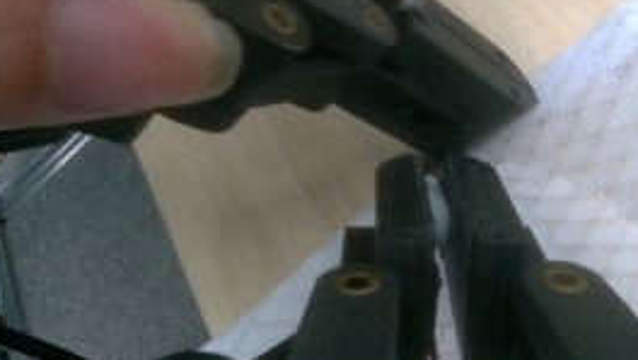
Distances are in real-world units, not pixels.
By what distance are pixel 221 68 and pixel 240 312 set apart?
9.4 cm

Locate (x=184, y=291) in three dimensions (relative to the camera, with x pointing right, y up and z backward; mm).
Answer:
(-252, -212, -1052)

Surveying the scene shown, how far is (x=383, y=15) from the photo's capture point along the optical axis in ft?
0.28

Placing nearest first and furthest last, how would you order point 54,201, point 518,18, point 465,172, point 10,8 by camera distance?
point 10,8, point 465,172, point 518,18, point 54,201

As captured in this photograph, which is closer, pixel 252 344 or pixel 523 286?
pixel 523 286

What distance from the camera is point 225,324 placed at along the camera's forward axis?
0.15 m

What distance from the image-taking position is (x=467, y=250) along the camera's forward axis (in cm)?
7.2

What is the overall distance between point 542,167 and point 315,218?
60 mm

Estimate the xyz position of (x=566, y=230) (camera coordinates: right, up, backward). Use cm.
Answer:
(5.2, -1.1, -10.6)

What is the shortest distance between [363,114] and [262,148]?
65 millimetres

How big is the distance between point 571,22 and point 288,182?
8.5cm

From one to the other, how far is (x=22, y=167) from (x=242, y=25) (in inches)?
61.93

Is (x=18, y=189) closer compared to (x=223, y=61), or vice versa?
(x=223, y=61)

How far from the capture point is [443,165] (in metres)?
0.10

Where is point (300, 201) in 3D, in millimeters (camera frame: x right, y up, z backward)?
(-5, -6, -146)

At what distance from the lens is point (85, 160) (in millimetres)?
1323

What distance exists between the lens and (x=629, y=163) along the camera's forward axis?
102 millimetres

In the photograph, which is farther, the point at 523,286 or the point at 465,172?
the point at 465,172

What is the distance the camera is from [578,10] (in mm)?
119

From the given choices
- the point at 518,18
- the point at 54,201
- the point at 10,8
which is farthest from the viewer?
the point at 54,201

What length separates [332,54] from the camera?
0.272 ft

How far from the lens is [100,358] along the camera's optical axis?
112.5 centimetres

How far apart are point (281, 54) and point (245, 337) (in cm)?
8.5
